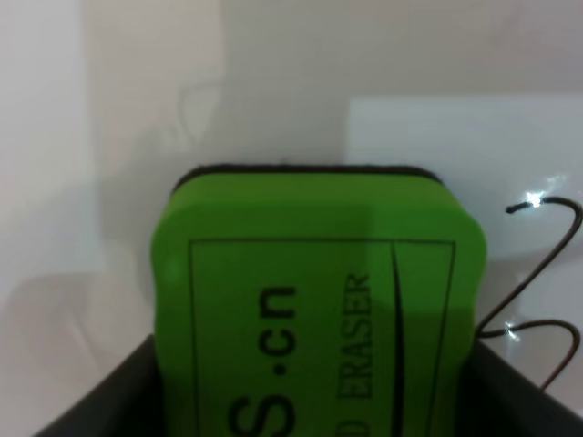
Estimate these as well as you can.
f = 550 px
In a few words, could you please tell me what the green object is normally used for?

Wiping marks off a board

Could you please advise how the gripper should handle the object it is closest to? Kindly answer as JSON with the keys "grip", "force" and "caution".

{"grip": "hold it by its two opposite sides", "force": "moderate, enough to keep it from slipping", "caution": "keep the thin dark strand on the right from getting caught"}

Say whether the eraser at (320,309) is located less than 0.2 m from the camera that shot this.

Yes.

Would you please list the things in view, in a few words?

Green board eraser, dark curly strand, gripper fingers, pale surface

